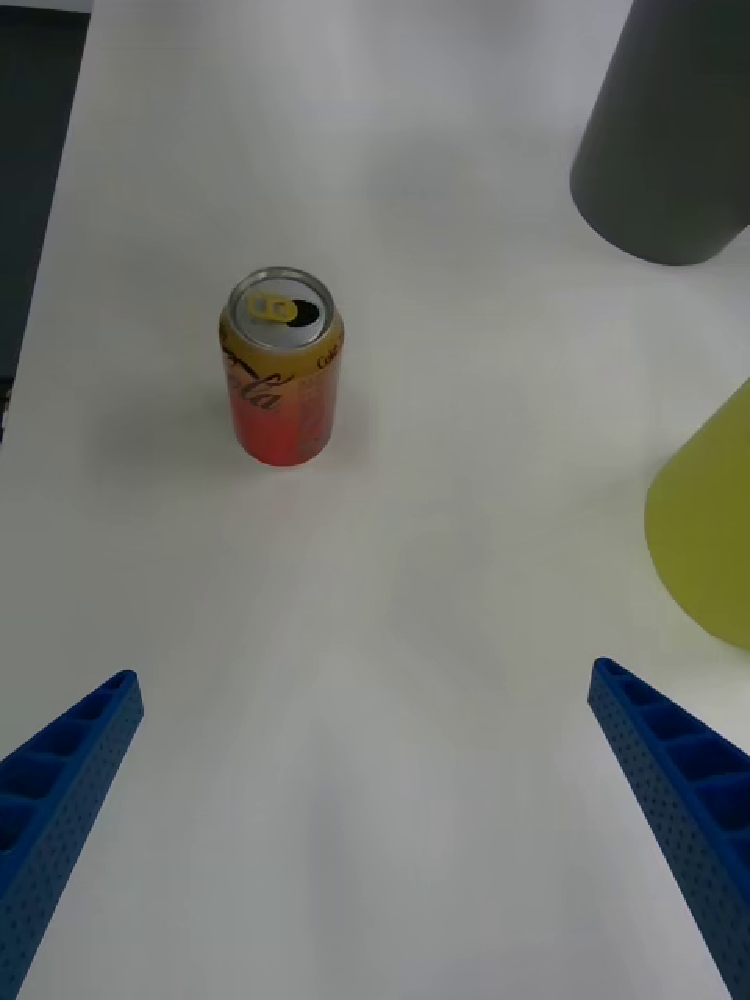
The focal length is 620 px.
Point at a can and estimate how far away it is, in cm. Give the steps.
Location: (280, 346)
Endpoints: (225, 366), (338, 366)
Apparent span = 338 − 225 = 113 px
Physical span ≈ 5.8 cm
Distance from the camera = focal length × physical span ÷ apparent span = 620 × 5.8 ÷ 113 = 31.8 cm
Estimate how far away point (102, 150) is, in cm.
49.3
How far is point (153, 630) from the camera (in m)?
0.35
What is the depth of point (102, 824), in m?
0.31
